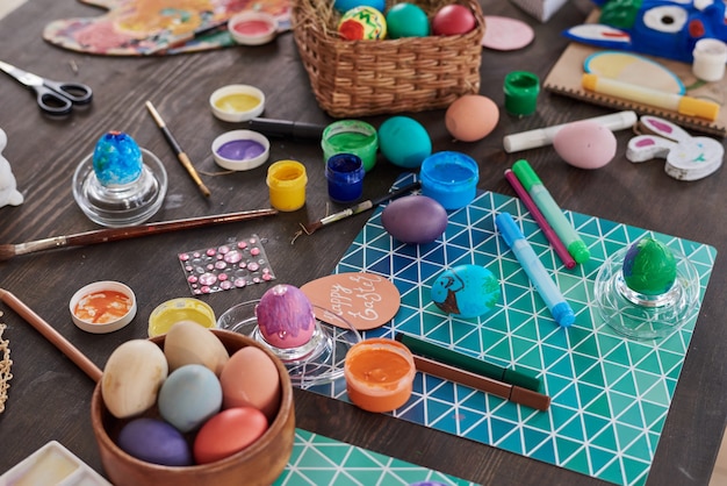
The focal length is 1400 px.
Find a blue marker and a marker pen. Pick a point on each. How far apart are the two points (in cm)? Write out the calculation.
Blue marker: at (535, 270), depth: about 122.4 cm
Marker pen: at (552, 130), depth: about 137.7 cm
Gap in the image plane: about 13.8 cm
Depth gap = 137.7 - 122.4 = 15.3 cm
Total distance = sqrt(gap in the image plane^2 + depth gap^2) = sqrt(13.8^2 + 15.3^2) = 20.6 cm
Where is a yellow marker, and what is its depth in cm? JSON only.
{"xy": [652, 97], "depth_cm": 141.9}
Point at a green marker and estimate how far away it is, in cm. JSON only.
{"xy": [469, 363], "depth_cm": 114.1}
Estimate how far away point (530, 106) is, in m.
1.41
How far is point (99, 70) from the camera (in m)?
1.47
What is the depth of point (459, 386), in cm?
113.4
